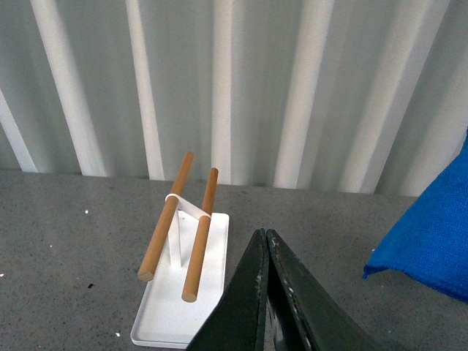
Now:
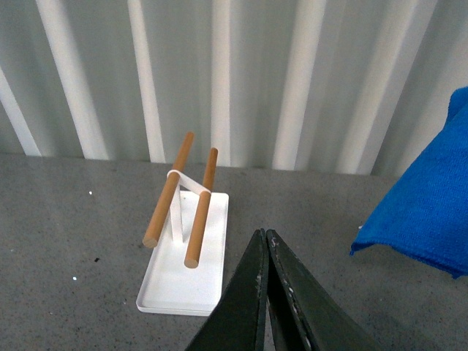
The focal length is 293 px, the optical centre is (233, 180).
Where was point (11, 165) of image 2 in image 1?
[6, 182]
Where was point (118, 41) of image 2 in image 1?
[117, 58]
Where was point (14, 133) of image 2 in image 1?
[11, 149]
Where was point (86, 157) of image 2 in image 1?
[83, 174]
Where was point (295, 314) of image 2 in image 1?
on the gripper
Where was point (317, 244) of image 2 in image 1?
[321, 269]
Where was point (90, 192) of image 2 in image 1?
[86, 211]
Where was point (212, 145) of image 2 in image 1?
[212, 164]
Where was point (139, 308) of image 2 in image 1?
[133, 341]
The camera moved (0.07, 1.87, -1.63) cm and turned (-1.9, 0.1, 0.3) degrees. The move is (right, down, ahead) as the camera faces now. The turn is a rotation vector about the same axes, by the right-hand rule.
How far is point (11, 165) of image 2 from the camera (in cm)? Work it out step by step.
Same point in image 1: (6, 182)
Lens distortion: small
With the camera's turn undone = (6, 182) rotated by (1.9, -0.1, -0.3) degrees = (5, 173)
Shift in y = 173 - 165 = 8 px, too small to triangulate
Estimated depth ≈ 64.4 cm
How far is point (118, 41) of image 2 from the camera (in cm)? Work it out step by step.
Same point in image 1: (117, 58)
Lens distortion: small
With the camera's turn undone = (117, 58) rotated by (1.9, -0.1, -0.3) degrees = (114, 47)
Shift in y = 47 - 41 = 6 px, too small to triangulate
Estimated depth ≈ 56.6 cm
